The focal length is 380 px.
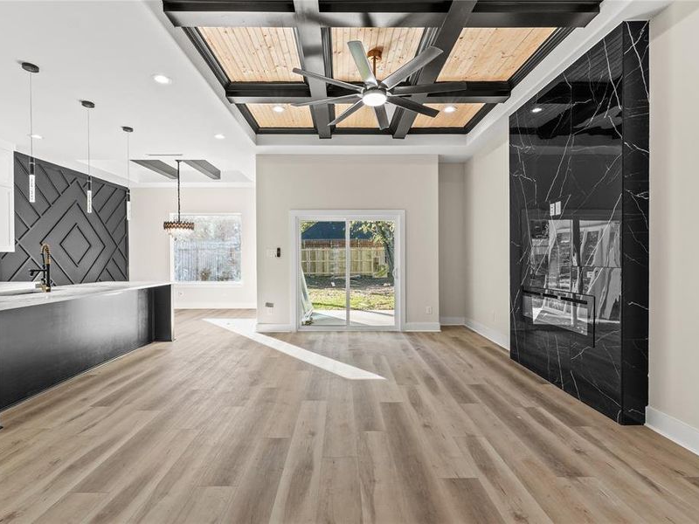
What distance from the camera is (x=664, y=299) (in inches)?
104

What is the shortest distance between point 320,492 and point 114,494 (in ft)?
3.47

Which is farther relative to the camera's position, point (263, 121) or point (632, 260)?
point (263, 121)

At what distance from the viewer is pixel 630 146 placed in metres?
2.79

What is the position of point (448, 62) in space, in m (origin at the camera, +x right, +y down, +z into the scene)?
(1.03, -2.07, 3.93)

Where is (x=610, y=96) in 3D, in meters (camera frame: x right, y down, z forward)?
(2.04, -1.29, 2.96)

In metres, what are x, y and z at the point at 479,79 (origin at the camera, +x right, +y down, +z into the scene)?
(1.50, -2.10, 4.37)

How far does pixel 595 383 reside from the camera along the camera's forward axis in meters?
3.05

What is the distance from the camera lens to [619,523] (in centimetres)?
172

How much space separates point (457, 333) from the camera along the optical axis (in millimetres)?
6107

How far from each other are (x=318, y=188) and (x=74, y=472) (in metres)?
4.89

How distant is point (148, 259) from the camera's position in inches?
358

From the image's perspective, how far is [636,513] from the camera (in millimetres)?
1791

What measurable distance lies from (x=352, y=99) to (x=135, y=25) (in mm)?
1928

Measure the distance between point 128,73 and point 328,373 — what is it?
345 centimetres

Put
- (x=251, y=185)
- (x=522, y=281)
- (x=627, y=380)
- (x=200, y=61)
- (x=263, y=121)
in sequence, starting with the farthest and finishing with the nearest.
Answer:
(x=251, y=185)
(x=263, y=121)
(x=522, y=281)
(x=200, y=61)
(x=627, y=380)

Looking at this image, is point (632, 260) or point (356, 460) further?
point (632, 260)

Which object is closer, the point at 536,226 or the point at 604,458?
the point at 604,458

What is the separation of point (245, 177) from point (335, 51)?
5.41 m

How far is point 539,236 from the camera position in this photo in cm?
399

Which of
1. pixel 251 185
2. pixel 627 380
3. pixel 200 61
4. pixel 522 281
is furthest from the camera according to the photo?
pixel 251 185

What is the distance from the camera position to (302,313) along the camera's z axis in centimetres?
637

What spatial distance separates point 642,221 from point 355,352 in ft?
10.9
